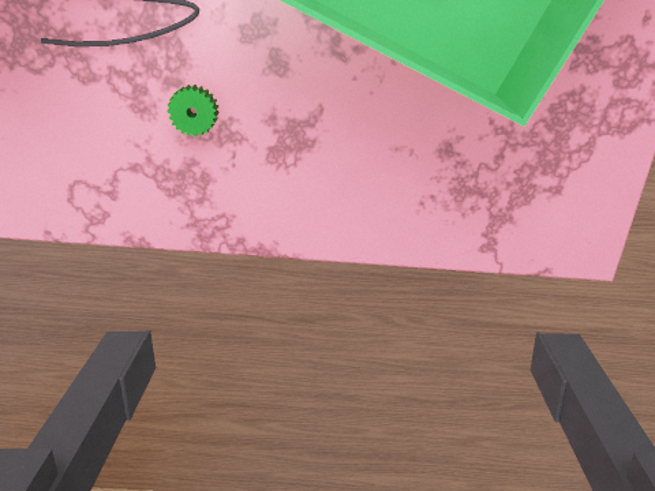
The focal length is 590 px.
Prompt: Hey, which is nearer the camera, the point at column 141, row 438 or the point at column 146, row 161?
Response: the point at column 146, row 161

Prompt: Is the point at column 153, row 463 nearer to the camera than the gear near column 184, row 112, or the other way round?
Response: the gear near column 184, row 112

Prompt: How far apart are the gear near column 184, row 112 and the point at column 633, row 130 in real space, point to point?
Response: 29.2 centimetres

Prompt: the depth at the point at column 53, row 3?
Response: 35.8 centimetres

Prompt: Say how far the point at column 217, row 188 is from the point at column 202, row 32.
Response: 10.2 centimetres

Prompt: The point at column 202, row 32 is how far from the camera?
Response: 36.4 centimetres

